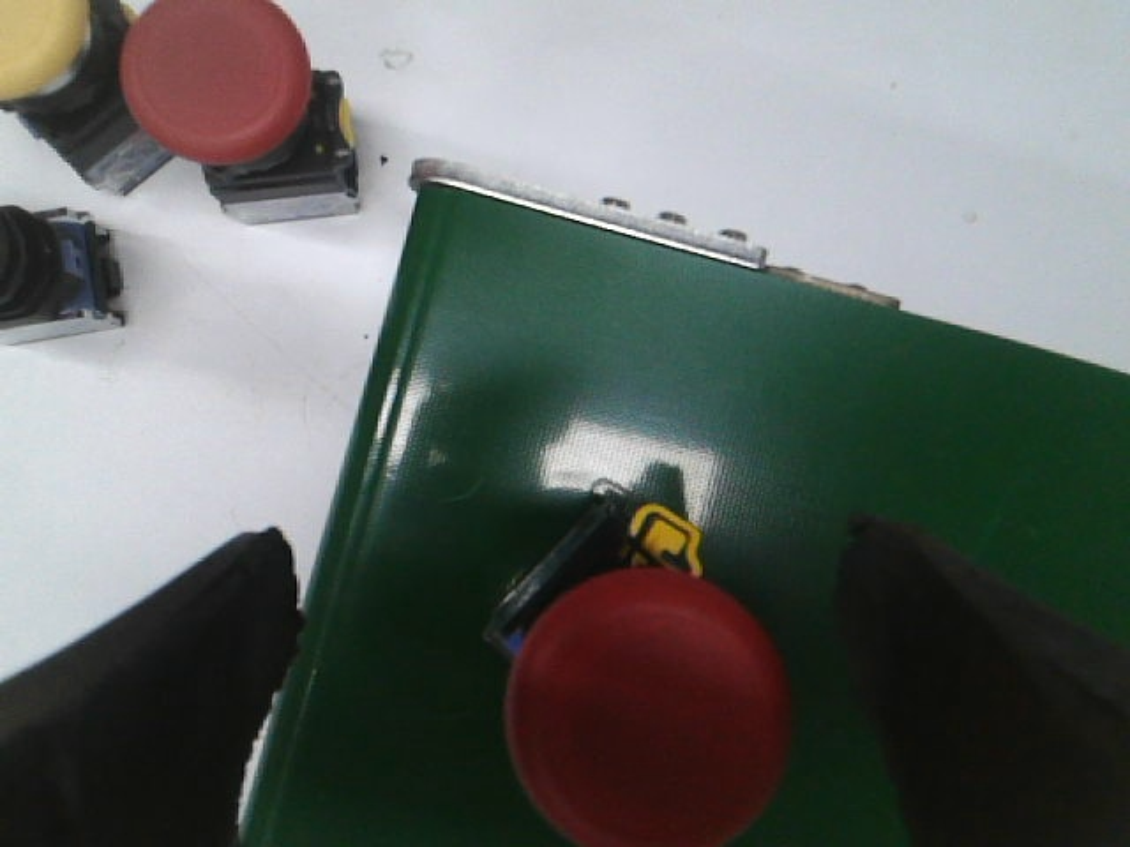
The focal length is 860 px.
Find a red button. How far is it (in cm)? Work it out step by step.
Position in the image: (214, 69)
Edges: (122, 82), (309, 82)
Size in pixels = 309 - 122 = 187 px
True size ≈ 3.7 cm
Depth = focal length * true size / size in pixels = 860 * 3.7 / 187 = 17.0 cm
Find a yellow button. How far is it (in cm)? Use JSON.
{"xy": [41, 30], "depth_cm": 17.9}
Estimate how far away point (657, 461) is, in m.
0.191
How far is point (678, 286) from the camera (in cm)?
19.2
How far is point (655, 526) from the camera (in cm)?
18.7
